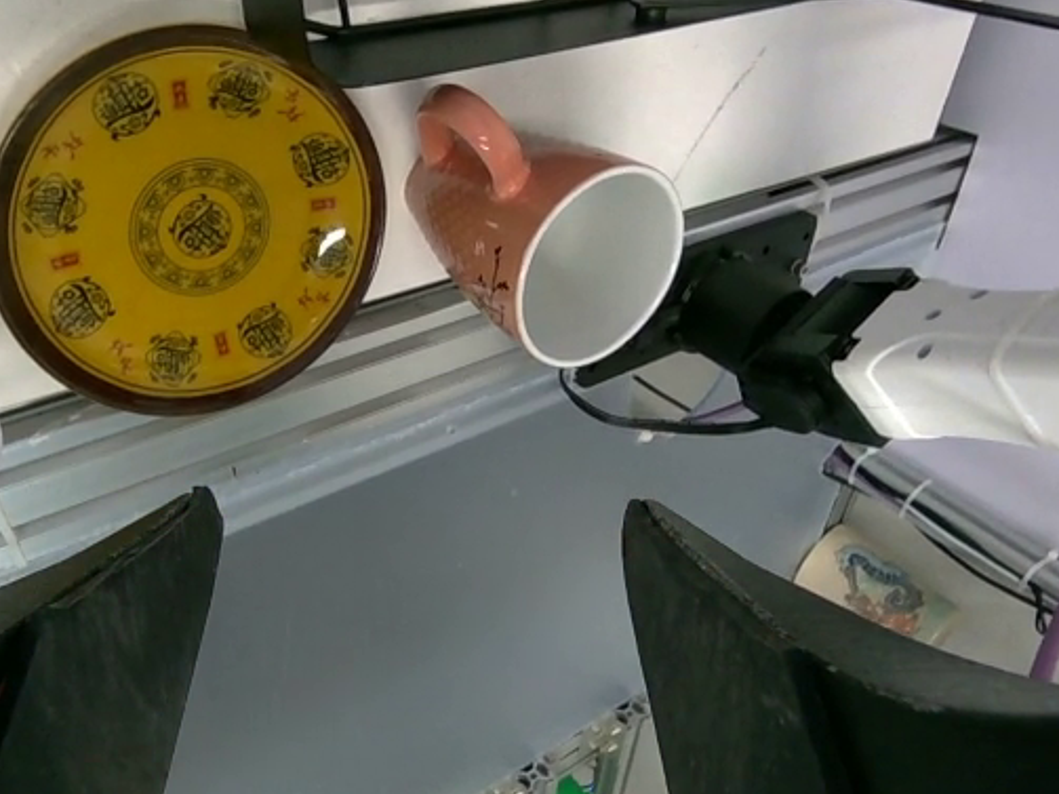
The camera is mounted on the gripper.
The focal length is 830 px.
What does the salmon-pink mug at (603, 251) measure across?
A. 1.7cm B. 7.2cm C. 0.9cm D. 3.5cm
B
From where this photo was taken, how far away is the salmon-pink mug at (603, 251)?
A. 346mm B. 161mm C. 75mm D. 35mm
A
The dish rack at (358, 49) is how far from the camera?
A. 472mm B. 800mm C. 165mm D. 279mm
D
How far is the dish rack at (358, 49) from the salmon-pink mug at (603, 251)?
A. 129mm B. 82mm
A
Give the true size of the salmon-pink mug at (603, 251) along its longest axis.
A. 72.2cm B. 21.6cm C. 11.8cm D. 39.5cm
C
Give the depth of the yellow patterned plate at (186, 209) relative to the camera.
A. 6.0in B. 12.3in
B
